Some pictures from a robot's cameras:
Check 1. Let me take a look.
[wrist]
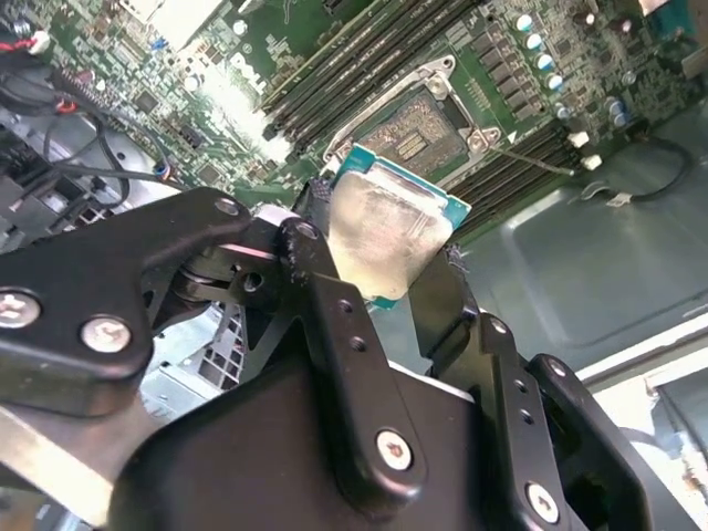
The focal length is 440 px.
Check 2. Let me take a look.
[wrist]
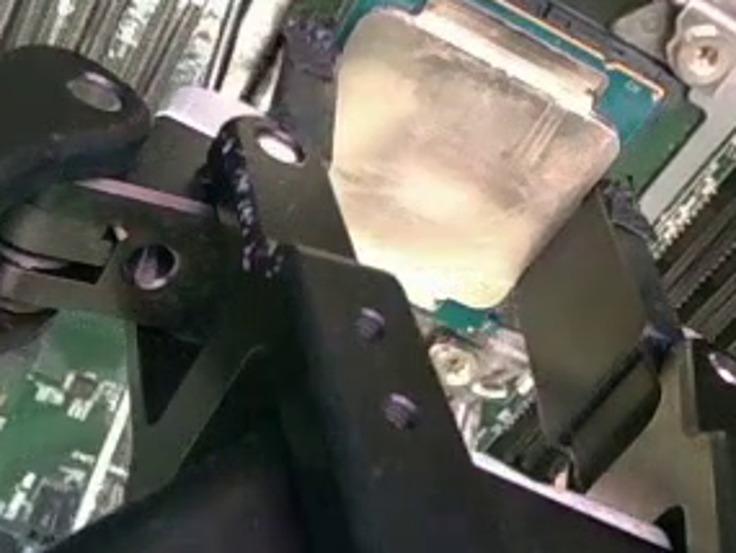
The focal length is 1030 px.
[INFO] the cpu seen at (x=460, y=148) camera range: 14.5 cm
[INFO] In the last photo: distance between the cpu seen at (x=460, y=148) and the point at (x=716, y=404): 5.2 cm
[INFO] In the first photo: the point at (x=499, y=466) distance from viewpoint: 7.2 cm
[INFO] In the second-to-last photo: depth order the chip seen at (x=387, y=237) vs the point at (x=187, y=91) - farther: The point at (x=187, y=91)
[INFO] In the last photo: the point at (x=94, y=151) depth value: 9.8 cm
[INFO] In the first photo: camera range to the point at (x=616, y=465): 8.8 cm
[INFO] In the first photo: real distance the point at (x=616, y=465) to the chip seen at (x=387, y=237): 8.7 cm
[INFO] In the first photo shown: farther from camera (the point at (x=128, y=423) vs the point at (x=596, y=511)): The point at (x=596, y=511)
